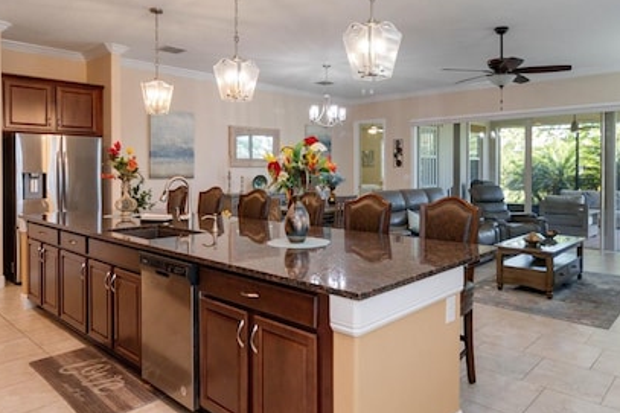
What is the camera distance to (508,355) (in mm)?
3244

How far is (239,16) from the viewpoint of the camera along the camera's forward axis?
4.67 meters

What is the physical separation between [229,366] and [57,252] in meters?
2.37

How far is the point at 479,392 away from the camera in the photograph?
9.05 ft

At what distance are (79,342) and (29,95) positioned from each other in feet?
11.3

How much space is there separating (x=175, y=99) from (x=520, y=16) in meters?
5.06

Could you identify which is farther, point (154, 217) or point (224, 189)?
point (224, 189)

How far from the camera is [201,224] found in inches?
151

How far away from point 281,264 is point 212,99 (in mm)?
6025

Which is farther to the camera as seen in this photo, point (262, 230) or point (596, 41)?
point (596, 41)

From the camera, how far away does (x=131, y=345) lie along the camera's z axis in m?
3.06

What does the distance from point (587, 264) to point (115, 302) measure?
19.1 feet

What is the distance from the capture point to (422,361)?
2.05 m

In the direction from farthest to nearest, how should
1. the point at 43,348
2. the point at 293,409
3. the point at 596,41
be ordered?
the point at 596,41
the point at 43,348
the point at 293,409

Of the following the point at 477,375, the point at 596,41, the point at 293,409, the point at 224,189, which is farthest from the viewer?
the point at 224,189

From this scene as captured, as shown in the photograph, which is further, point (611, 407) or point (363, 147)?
point (363, 147)

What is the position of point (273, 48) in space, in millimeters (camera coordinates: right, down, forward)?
(-442, -2014, 5843)

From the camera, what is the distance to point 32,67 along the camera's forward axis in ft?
20.3

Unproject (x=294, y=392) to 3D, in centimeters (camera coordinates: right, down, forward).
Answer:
(-5, 76, 195)

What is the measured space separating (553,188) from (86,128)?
8.06 meters

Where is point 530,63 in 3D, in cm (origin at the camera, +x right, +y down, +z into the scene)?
(320, -207, 628)

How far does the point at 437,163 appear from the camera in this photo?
381 inches

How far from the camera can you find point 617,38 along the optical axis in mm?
4966
